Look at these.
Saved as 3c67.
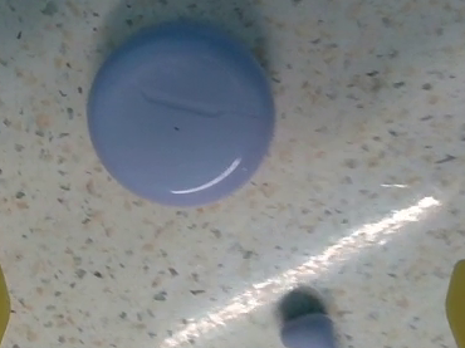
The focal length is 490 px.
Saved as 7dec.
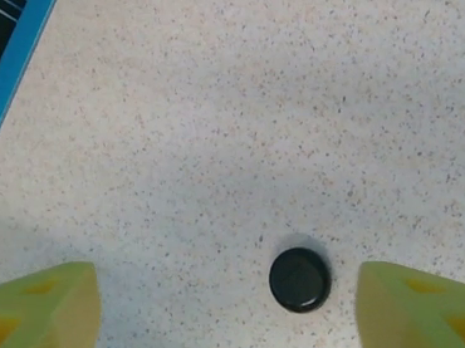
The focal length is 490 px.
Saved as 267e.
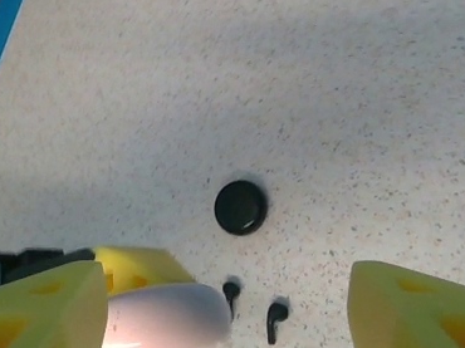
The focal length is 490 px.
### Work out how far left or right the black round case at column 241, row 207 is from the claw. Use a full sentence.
Laterally, the black round case at column 241, row 207 lies away from the gripper tips by 0.7 inches right.

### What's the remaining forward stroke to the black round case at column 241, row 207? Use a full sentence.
Along the tool axis, the black round case at column 241, row 207 sits beyond the tool tip by 10.9 inches.

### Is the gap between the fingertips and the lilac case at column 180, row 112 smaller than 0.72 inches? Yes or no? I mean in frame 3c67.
no

